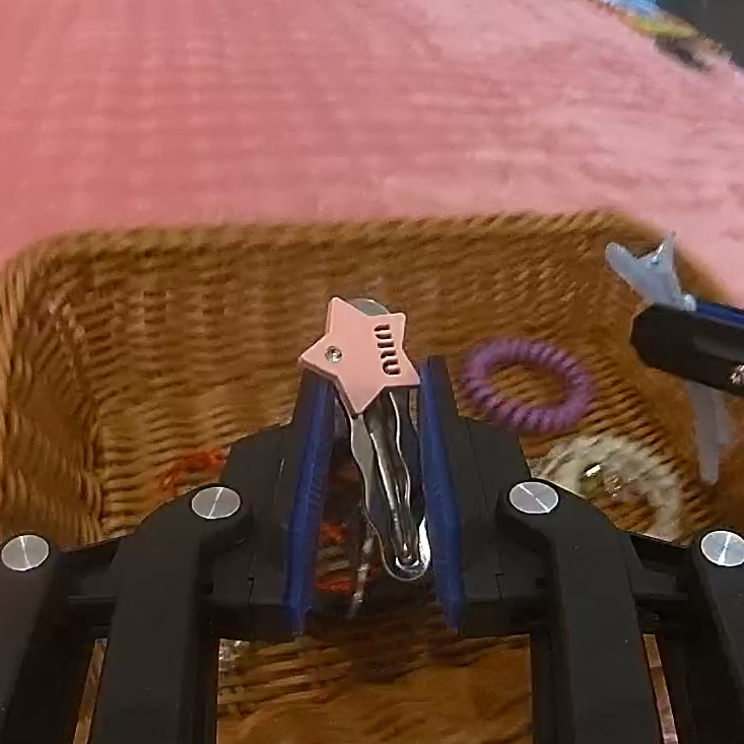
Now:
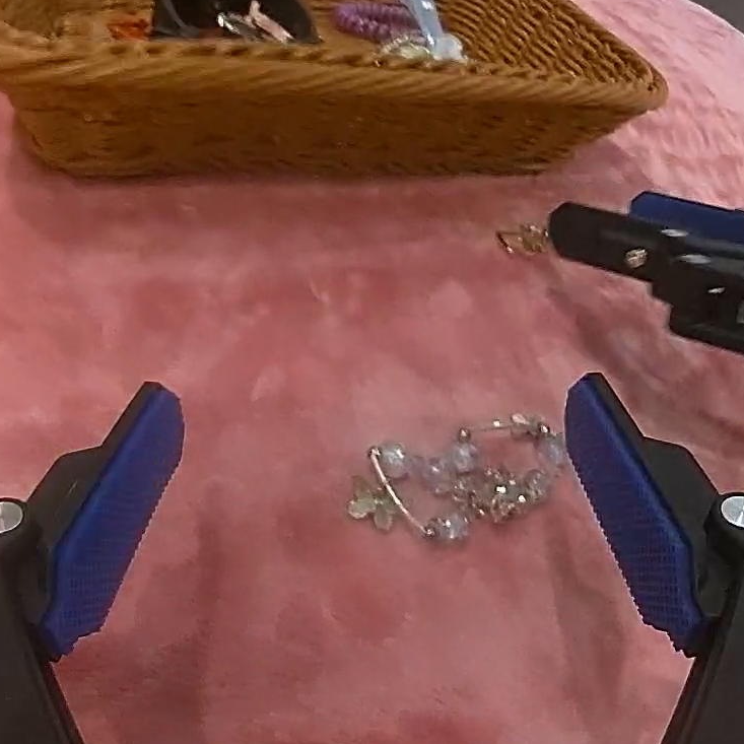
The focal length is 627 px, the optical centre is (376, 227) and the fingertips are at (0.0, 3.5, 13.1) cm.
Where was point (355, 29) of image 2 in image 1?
[496, 420]
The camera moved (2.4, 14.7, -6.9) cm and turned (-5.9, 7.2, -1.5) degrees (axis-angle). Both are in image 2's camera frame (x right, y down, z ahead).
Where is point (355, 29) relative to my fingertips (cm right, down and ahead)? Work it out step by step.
Match in image 1: (496, 420)
Lens distortion: small
Without the rotation = (496, 420) rotated by (5.9, -7.2, 1.5) degrees = (410, 351)
Shift in y = 351 - 29 = 322 px
Pixels from centre = 351 - 227 = 124 px
Depth = (focal length * move down - pixels from centre * move ahead) / shift = (627 * 14.7 - 124 * (-6.9)) / 322 = (9216.9 - (-855.6)) / 322 = 10072.5 / 322 = 31.3 cm
Right of the camera: about -1.1 cm
Down from the camera: about -10.3 cm
Offset = (right, down, depth) - fingertips = (-1.1, -10.3, 31.3) - (0.0, 3.5, 13.1) = (-1.1, -13.8, 18.2) cm
Would the fingertips close on that exact spot? no
